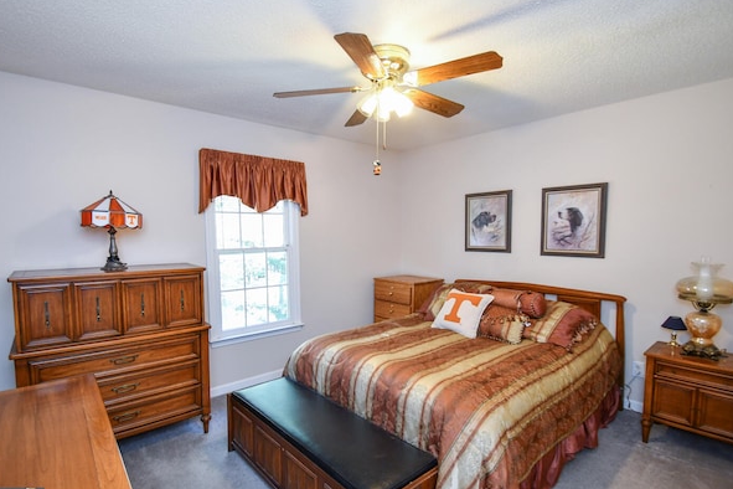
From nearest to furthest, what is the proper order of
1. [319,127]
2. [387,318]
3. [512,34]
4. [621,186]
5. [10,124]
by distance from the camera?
[512,34] < [10,124] < [621,186] < [319,127] < [387,318]

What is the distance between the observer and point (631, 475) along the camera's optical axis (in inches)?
88.8

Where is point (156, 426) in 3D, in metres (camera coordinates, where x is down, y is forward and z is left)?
(1.27, 2.51, 1.47)

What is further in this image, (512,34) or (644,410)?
(644,410)

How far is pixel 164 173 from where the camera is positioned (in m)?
3.02

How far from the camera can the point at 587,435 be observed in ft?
8.20

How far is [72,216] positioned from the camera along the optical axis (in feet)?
8.64

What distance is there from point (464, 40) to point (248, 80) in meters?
1.44

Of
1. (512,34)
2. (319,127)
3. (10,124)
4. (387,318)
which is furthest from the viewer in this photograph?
(387,318)

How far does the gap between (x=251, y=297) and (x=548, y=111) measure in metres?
3.24

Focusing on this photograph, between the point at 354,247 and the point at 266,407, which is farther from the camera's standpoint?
the point at 354,247

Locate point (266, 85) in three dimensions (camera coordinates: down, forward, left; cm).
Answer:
(-113, 259, 72)

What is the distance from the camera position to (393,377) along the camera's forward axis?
211 cm

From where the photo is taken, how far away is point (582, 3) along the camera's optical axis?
5.62 ft

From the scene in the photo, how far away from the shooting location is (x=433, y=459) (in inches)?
68.8

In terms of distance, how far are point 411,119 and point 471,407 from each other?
255 cm

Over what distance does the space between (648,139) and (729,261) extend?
1.06m

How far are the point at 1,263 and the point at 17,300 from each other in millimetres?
586

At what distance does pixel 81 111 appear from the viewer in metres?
2.64

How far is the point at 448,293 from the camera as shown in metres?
3.47

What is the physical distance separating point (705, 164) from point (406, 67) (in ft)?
7.86

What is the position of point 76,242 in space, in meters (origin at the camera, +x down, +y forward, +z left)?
(-0.01, 2.65, 2.13)

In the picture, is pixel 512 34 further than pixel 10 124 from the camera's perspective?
No
